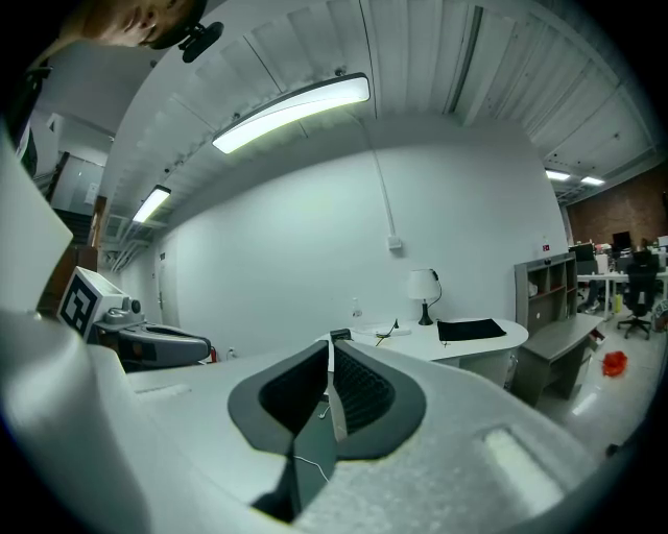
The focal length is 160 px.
What's the camera depth reading for the hair dryer seen at (341,335)? (Unit: millimetres) Leave out the unit.
Answer:
856
Please verify whether the lens is less than 3000 mm from the spot at pixel (209,229). (yes/no)
Answer:
yes
how far away is the spot at pixel (272,128) from the hair dryer seen at (341,335)
(Unit: millimetres) Leave out the unit.
Answer:
1462
